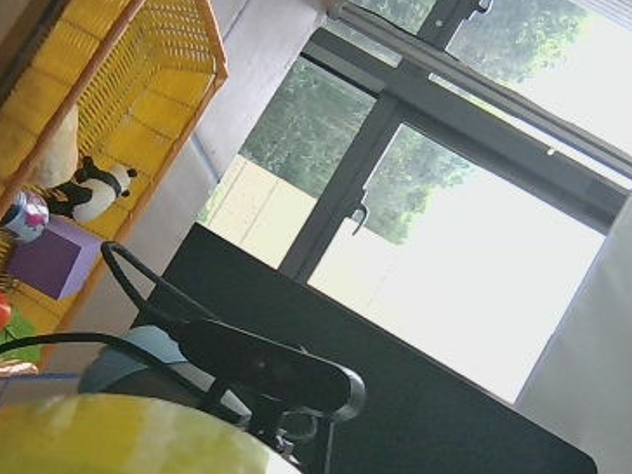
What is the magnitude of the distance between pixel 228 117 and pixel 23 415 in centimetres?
119.1

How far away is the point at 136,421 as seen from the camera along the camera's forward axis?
13.0 cm

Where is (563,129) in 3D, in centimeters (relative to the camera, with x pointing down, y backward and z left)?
(-19.0, -145.3, -43.7)

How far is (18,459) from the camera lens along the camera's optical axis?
0.11 m

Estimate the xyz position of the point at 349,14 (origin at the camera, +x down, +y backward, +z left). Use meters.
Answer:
(-0.399, -1.465, -0.060)

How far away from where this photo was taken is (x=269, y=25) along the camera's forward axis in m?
1.23

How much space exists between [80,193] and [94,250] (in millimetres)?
66

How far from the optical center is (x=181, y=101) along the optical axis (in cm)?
89.3

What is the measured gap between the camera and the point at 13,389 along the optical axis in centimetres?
101.8

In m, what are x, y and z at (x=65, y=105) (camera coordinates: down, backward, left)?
(-0.101, -0.615, 0.192)

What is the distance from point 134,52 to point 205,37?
0.07 metres

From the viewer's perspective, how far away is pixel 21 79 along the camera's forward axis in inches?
25.62

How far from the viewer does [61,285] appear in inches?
30.71

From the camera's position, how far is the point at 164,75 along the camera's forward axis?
2.912 feet

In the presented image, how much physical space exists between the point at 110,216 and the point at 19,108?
24.7cm

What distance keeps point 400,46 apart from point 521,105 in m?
0.24

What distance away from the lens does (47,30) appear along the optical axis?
2.144 feet
